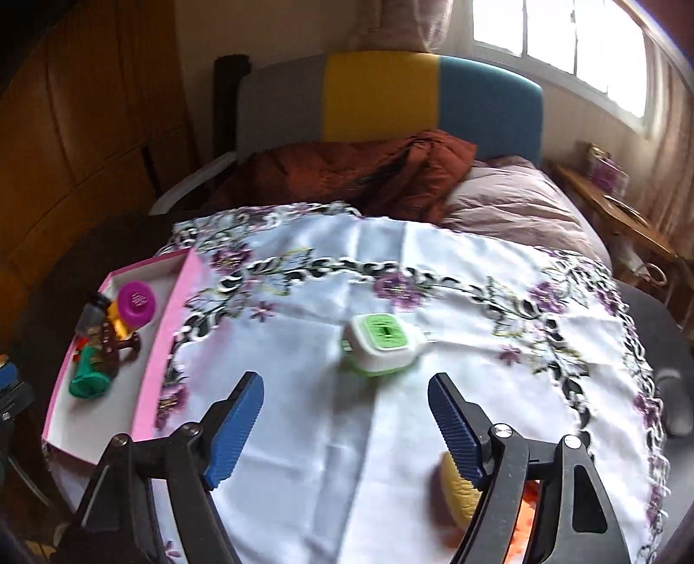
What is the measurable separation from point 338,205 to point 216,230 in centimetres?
21.4

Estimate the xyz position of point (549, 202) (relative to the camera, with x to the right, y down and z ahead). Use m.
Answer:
(0.445, -0.220, 0.424)

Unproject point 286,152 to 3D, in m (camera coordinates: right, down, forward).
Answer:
(-0.180, -0.466, 0.714)

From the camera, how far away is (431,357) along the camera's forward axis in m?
0.24

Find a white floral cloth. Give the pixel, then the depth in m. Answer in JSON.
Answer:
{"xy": [390, 434], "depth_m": 0.195}

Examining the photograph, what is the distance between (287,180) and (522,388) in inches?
25.23

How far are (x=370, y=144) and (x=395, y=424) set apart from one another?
767 mm

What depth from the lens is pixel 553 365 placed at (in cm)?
22.3

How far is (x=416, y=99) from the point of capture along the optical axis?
640 mm

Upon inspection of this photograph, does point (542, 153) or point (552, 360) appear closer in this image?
point (552, 360)

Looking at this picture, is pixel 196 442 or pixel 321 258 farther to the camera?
pixel 321 258

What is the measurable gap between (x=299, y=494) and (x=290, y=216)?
39.0 cm

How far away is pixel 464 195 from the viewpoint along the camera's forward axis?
529 mm

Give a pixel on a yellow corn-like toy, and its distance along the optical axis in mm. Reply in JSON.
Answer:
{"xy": [456, 490], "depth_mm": 140}

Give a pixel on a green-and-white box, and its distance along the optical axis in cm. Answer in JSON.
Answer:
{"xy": [382, 342], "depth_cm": 20.4}

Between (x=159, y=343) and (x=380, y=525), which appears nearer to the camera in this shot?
(x=380, y=525)

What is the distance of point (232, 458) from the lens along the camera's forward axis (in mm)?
72

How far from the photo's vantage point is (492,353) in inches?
9.48

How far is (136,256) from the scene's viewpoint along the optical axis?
40.3cm

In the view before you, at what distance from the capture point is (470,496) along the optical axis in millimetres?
133
